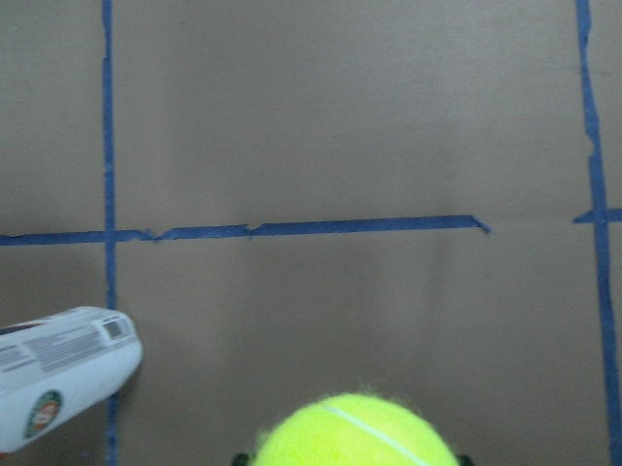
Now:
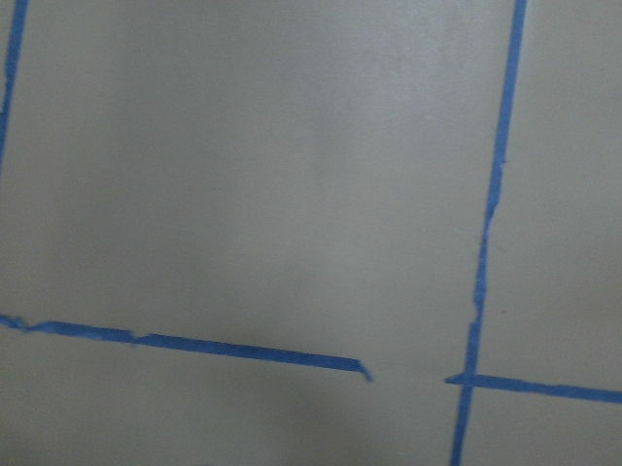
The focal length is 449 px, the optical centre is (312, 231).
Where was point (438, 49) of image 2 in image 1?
out of view
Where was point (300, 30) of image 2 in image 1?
out of view
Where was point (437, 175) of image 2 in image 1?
out of view
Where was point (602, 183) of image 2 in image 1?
out of view
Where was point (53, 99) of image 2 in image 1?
[219, 32]
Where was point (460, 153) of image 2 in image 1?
out of view
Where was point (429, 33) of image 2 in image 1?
out of view
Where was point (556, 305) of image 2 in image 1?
out of view
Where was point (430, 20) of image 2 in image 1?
out of view
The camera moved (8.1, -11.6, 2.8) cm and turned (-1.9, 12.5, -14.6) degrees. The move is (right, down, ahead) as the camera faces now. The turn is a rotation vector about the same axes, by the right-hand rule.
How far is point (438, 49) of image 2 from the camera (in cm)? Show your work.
In image 1: out of view, so can't triangulate
Estimated depth ~ 36.0 cm
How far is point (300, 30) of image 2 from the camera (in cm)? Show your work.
In image 1: out of view, so can't triangulate
Estimated depth ~ 35.5 cm
